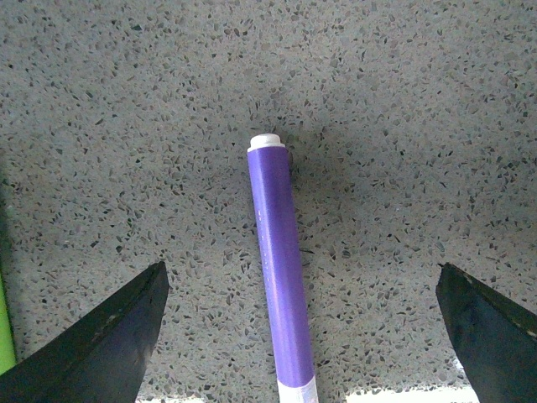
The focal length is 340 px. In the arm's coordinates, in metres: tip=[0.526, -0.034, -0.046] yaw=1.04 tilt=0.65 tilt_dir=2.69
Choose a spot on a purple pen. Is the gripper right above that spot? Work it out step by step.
Purple pen: at (267, 153)
Where the gripper would land: (294, 270)
Error right in the picture ≈ -0.011 m
Error up in the picture ≈ 0.045 m
Picture right, in the arm's axes = (cos(yaw), sin(yaw)) = (cos(1.04), sin(1.04)) = (0.506, 0.862)
Picture up, in the arm's axes = (-sin(yaw), cos(yaw)) = (-0.862, 0.506)
Move = error right × picture right + error up × picture up = -0.011 × (0.506, 0.862) + 0.045 × (-0.862, 0.506) = (-0.044, 0.013) m
Goal = tip + move = (0.526, -0.034) + (-0.044, 0.013) = (0.482, -0.021) m
Length of the move = √((-0.044)² + 0.013²) = 0.046 m
Lined up (within 0.02 m)? 0.046 ≥ 0.02, so no
